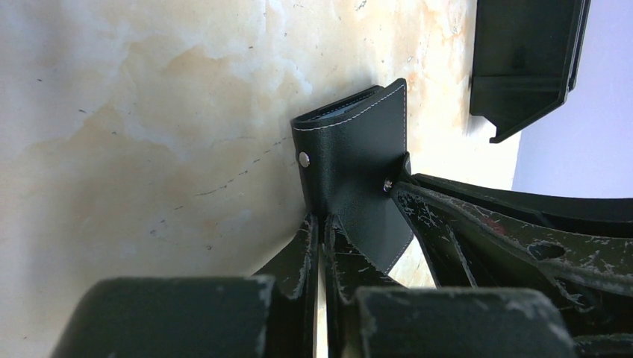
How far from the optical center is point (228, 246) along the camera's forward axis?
0.119 meters

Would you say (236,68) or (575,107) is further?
(575,107)

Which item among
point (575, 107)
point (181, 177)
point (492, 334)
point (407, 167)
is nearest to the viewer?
point (492, 334)

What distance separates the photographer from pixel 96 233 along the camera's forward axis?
3.32 inches

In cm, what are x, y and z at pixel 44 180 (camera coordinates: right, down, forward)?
(-6.5, 0.0, 7.4)

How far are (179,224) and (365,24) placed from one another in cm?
13.0

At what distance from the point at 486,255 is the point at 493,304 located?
10.3cm

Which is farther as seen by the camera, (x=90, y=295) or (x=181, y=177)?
(x=181, y=177)

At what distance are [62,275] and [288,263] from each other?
0.057m

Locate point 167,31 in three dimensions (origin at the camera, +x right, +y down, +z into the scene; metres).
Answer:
(-0.044, -0.042, 0.090)

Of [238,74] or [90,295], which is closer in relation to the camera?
[90,295]

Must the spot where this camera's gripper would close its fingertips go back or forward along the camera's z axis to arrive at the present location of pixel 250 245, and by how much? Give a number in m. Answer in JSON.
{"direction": "back", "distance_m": 0.022}

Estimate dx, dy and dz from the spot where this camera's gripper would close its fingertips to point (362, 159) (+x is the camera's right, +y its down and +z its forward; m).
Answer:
(0.019, -0.028, 0.001)

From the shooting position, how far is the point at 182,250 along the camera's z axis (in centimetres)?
10.4

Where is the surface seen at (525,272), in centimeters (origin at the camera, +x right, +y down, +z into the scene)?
(6.8, 3.1, 10.6)

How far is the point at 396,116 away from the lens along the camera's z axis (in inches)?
6.56

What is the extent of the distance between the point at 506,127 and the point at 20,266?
34.6 cm

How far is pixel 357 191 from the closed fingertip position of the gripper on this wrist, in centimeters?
2.2

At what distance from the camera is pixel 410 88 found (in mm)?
215

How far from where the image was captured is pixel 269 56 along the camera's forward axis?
4.70 inches

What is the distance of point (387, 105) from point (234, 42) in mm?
79

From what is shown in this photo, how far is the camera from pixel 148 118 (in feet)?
0.295

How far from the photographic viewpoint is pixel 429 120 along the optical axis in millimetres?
250

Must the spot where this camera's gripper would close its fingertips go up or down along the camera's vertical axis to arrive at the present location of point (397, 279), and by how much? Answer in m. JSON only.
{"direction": "down", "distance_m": 0.058}

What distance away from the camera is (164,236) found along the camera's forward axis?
0.324 ft

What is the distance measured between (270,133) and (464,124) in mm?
258

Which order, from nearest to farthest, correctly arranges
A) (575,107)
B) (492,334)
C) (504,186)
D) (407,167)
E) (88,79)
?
(492,334) < (88,79) < (407,167) < (504,186) < (575,107)
